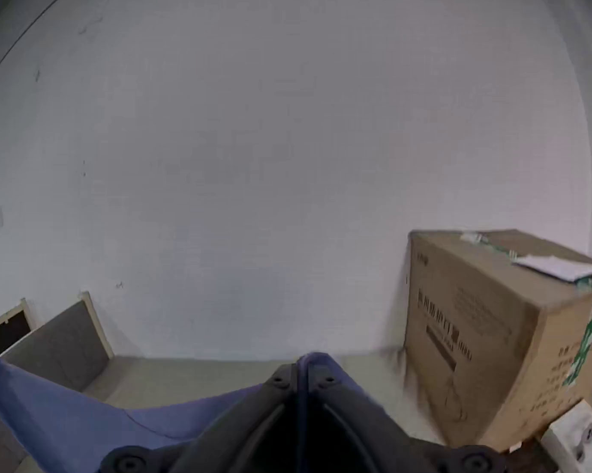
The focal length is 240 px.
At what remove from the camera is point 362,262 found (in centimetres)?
87.1

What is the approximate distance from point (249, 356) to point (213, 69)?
117.7 cm

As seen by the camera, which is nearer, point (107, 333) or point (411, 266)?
point (411, 266)

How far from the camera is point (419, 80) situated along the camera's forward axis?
0.715 m

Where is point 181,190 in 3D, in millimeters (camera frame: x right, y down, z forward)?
(-426, -182, 845)

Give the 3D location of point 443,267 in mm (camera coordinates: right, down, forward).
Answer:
(423, 80, 614)

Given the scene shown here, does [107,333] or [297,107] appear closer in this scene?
[297,107]

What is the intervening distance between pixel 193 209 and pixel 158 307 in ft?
1.587

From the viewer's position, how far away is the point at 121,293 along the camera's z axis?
944 millimetres

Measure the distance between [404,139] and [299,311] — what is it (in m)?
0.755

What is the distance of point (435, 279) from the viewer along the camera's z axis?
65.7 centimetres

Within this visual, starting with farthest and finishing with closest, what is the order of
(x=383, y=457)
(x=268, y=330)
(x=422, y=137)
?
1. (x=268, y=330)
2. (x=422, y=137)
3. (x=383, y=457)

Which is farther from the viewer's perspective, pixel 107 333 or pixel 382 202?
pixel 107 333

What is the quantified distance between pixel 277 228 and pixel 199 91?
602 millimetres

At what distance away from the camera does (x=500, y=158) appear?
29.37 inches

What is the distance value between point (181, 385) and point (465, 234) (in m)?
1.276

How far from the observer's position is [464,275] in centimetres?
49.9

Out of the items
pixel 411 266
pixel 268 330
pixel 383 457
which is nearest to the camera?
pixel 383 457

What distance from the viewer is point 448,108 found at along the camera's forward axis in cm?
72.9

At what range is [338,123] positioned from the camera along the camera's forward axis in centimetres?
77.6

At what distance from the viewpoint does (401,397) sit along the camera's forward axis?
642mm

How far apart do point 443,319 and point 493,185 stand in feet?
2.033

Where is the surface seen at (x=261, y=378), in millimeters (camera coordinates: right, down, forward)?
(-138, 550, 835)
